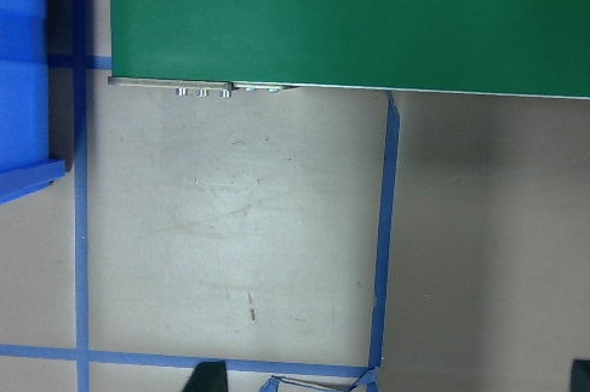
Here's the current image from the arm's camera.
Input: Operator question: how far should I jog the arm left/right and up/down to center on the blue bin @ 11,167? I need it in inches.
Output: Left by 9.9 inches, up by 1.3 inches
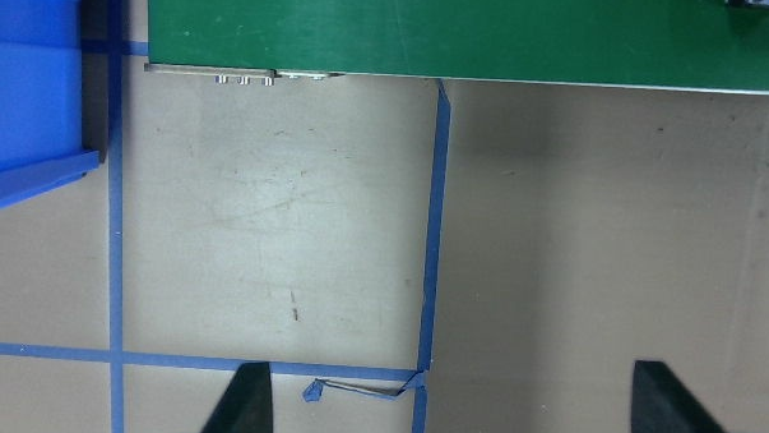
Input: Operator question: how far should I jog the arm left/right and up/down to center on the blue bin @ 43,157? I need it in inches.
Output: Left by 10.0 inches, up by 1.3 inches
